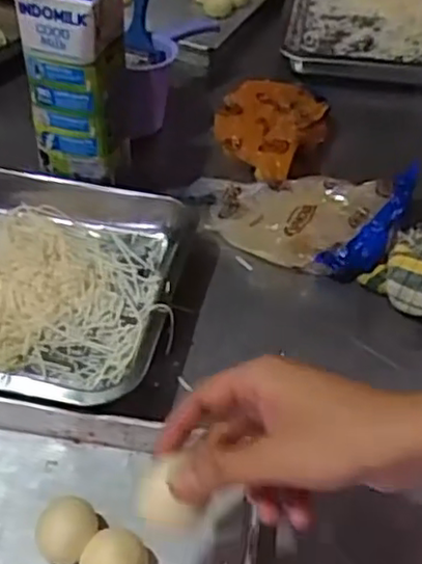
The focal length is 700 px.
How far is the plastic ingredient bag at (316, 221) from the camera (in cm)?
66.8
